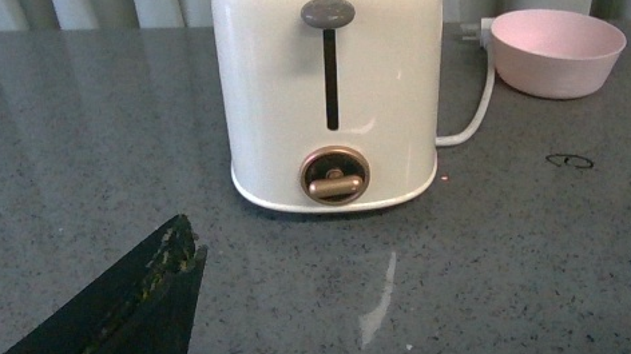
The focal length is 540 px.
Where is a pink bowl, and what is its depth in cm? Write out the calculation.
Pixel: (538, 67)
Edge pixels: (493, 54), (619, 54)
Apparent size = 619 - 493 = 126 px
True size ≈ 10.1 cm
Distance from the camera = focal length × true size / apparent size = 540 × 10.1 / 126 = 43.3 cm
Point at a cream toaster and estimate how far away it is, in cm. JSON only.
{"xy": [326, 20], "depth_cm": 22.5}
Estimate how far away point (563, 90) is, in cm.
45.0
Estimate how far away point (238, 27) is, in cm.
26.2
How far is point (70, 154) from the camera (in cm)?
39.4
